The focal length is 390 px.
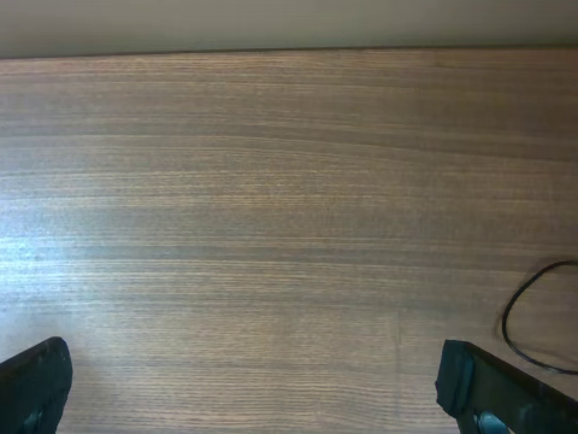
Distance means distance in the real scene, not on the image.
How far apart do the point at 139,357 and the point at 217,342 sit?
0.245 ft

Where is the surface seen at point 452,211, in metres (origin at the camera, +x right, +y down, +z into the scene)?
(0.164, -0.006, 0.407)

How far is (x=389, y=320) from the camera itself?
0.38m

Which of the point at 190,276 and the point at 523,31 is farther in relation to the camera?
the point at 523,31

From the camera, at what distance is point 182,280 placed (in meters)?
0.38

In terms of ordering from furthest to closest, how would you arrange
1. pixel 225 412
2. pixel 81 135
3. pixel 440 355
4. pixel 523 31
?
pixel 523 31
pixel 81 135
pixel 440 355
pixel 225 412

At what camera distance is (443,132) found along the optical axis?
428mm

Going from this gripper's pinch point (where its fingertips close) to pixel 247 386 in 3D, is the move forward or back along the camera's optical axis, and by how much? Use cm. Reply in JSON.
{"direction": "forward", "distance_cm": 26.2}

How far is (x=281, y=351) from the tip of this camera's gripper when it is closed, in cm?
28.6

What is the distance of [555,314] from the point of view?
15.30 inches

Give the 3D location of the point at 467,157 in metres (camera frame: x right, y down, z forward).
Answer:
(0.187, -0.063, 0.422)

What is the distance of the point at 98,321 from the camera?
362 millimetres

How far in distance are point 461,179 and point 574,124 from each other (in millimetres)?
143

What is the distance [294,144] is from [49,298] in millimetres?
290

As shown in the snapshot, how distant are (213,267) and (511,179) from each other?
0.32 meters

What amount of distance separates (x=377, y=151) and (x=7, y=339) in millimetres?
412

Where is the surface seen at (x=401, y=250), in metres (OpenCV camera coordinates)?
(0.110, 0.033, 0.395)

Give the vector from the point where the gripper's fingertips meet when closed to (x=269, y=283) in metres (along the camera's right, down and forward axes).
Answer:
(-0.013, 0.030, 0.285)

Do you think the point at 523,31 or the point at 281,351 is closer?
the point at 281,351

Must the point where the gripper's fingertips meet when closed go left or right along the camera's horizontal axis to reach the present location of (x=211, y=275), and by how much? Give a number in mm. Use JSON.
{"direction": "left", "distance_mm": 69}

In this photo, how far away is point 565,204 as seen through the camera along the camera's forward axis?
41.6cm

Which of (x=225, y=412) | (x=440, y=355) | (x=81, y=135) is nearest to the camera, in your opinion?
(x=225, y=412)

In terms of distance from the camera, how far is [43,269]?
37.0 cm

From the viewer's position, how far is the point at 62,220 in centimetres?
38.3

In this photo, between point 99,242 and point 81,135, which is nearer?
point 99,242

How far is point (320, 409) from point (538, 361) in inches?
8.19

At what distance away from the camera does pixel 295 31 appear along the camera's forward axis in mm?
425
